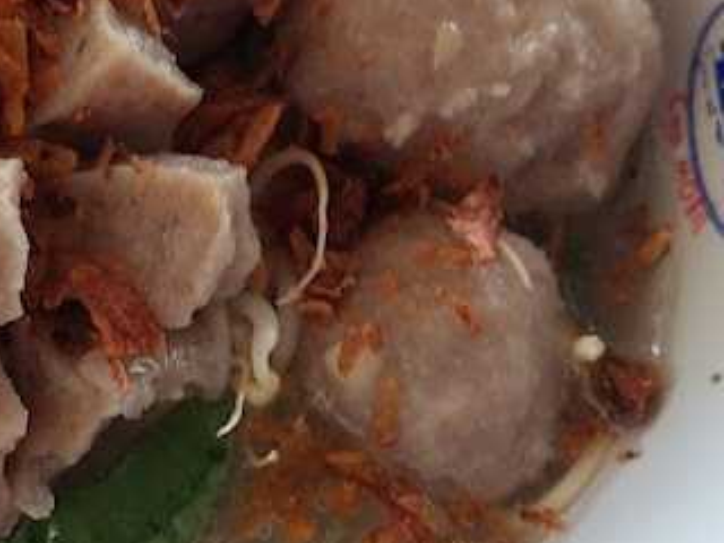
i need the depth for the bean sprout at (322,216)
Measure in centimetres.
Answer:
44.3 centimetres.
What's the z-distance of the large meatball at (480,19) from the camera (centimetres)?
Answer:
43.1 centimetres.
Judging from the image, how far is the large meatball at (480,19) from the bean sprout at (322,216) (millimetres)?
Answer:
35 millimetres.
